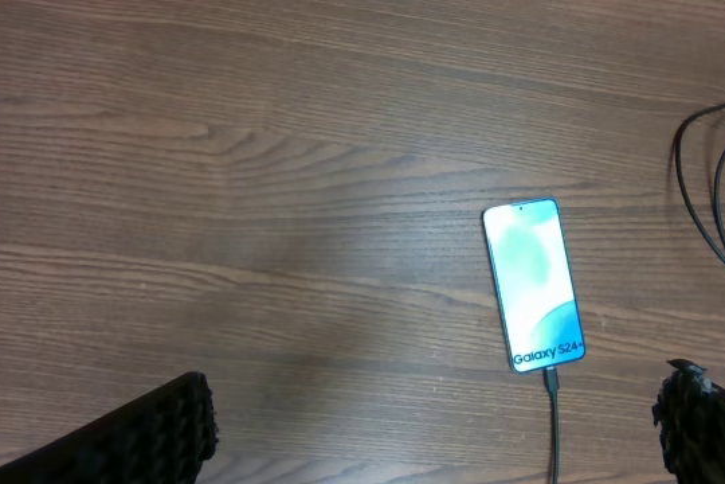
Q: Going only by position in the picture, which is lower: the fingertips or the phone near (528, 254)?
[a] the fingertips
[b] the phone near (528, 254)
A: a
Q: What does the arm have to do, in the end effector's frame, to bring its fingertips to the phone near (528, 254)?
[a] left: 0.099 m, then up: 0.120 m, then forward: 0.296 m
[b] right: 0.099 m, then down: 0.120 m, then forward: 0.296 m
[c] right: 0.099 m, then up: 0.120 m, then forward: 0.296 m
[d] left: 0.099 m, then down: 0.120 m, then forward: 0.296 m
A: b
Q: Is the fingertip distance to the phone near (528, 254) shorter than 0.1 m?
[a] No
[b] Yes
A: a
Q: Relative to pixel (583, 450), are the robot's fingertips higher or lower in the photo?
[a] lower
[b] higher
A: b
